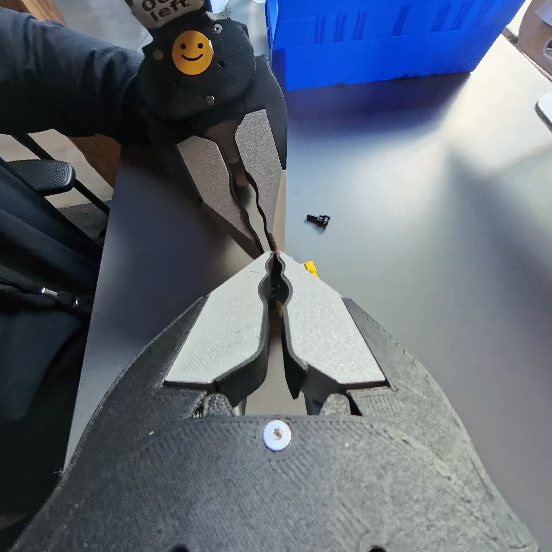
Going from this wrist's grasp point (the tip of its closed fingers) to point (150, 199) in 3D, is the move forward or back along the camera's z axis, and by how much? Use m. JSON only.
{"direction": "forward", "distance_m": 0.115}

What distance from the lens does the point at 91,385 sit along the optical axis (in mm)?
191

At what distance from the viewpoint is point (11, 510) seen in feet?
0.972

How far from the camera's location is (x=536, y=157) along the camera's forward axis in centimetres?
26.2

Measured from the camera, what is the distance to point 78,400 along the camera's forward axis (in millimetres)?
186

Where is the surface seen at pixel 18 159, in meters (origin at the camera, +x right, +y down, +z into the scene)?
(-1.593, -0.723, 1.433)

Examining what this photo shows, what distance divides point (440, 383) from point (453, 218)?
0.162 m

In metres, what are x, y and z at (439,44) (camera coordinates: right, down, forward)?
(0.206, -0.292, 0.292)

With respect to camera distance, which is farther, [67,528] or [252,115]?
[252,115]

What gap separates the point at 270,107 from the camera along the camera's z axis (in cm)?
15.1

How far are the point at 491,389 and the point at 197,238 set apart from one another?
0.285m

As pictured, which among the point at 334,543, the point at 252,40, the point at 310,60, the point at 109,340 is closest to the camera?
the point at 334,543

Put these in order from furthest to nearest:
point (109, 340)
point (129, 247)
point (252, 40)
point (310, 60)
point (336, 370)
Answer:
point (252, 40)
point (310, 60)
point (129, 247)
point (109, 340)
point (336, 370)

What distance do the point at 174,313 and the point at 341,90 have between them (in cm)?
37.0

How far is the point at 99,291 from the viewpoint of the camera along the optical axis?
8.84 inches

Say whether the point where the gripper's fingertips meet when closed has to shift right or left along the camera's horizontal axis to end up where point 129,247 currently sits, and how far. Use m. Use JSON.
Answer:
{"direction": "left", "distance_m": 0.153}

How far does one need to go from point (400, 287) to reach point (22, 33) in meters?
0.441

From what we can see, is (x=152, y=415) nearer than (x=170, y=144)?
Yes

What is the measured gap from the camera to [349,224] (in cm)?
24.1

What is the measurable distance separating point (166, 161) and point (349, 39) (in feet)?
0.964

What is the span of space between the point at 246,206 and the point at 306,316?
0.650 feet

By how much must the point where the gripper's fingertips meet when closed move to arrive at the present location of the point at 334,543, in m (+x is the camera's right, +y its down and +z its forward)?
(0.010, 0.057, -0.116)

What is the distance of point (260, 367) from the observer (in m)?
0.075

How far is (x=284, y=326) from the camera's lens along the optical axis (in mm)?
85

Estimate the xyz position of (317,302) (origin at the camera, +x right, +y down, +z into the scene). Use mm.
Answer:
(17, 11, 94)

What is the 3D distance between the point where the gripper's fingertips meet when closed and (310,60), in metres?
0.305

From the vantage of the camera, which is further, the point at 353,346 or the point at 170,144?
the point at 170,144
